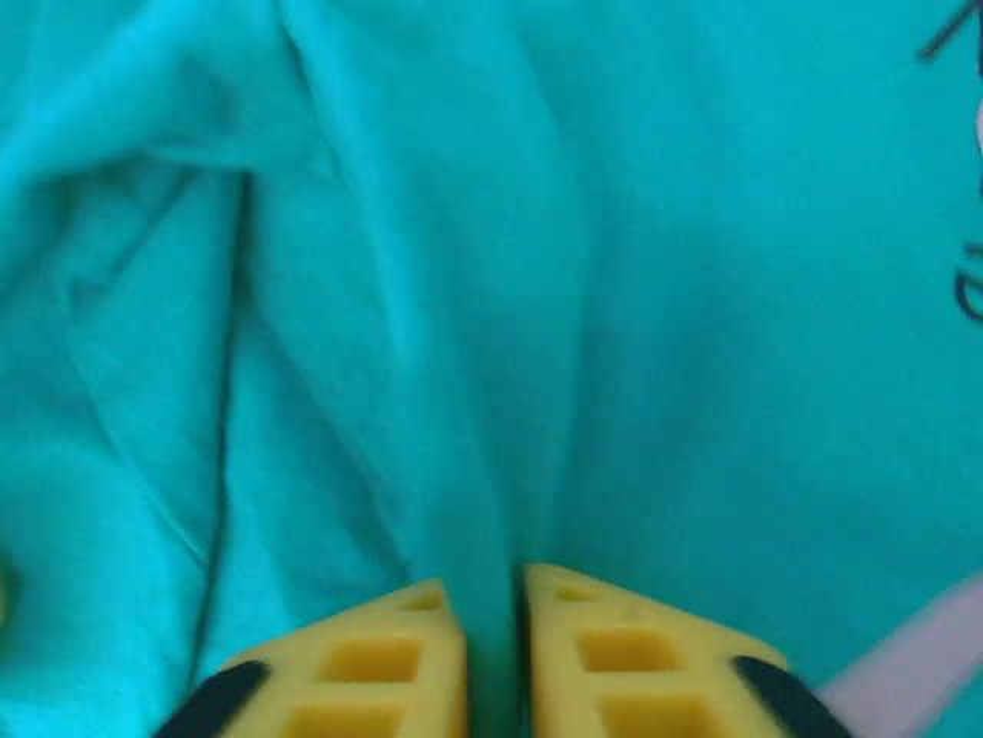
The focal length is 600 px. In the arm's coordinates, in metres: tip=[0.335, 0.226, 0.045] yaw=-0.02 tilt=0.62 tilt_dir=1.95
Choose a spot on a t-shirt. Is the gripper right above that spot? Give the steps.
T-shirt: at (461, 308)
Going straight down, the gripper lands at: (500, 596)
Gap right in the picture ≈ -0.006 m
Gap up in the picture ≈ 0.047 m
Picture right, in the arm's axes = (cos(yaw), sin(yaw)) = (cos(-0.02), sin(-0.02)) = (1.000, -0.020)
Picture up, in the arm's axes = (-sin(yaw), cos(yaw)) = (0.020, 1.000)
Move = gap right × picture right + gap up × picture up = -0.006 × (1.000, -0.020) + 0.047 × (0.020, 1.000) = (-0.005, 0.047) m
New position = tip + move = (0.335, 0.226) + (-0.005, 0.047) = (0.330, 0.273) m
Length of the move = √((-0.005)² + 0.047²) = 0.047 m
Lined up (within 0.02 m)? 0.047 ≥ 0.02, so no
